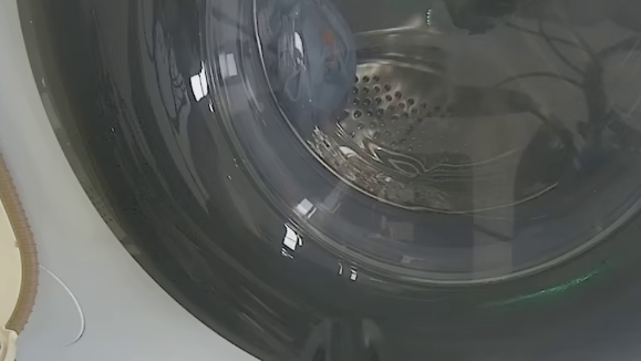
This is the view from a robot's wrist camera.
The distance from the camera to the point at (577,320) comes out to 0.326 m.
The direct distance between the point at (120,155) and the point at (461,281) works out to 0.231 m.
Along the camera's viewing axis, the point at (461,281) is 0.352 m out.
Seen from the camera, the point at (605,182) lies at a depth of 0.321 m.
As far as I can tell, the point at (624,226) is 0.313 m from the camera.
